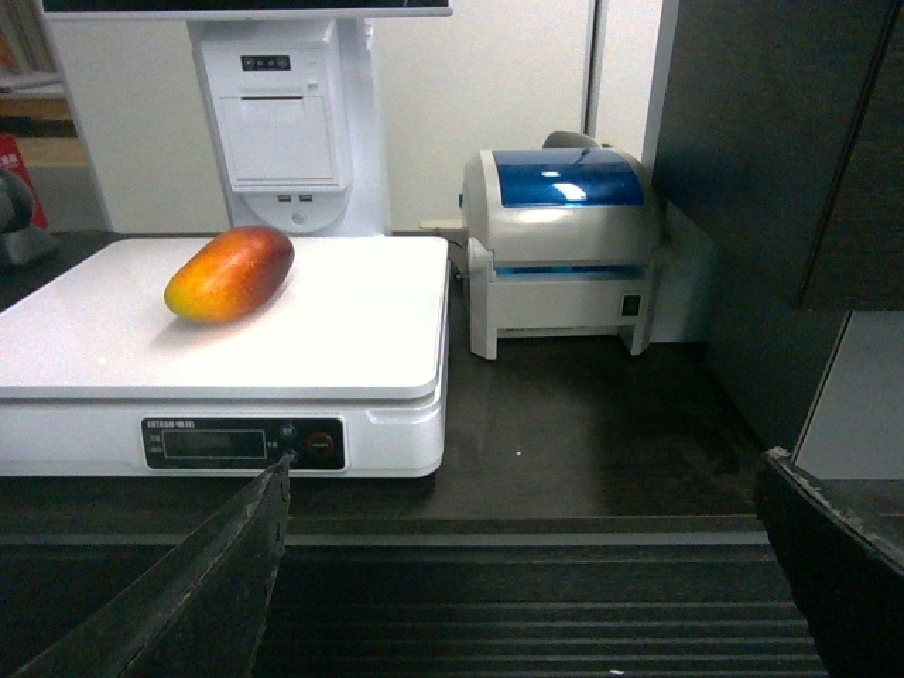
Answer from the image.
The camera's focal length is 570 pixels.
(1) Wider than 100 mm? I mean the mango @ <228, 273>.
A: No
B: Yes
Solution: A
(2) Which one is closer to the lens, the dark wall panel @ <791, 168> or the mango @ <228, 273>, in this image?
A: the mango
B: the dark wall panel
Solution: B
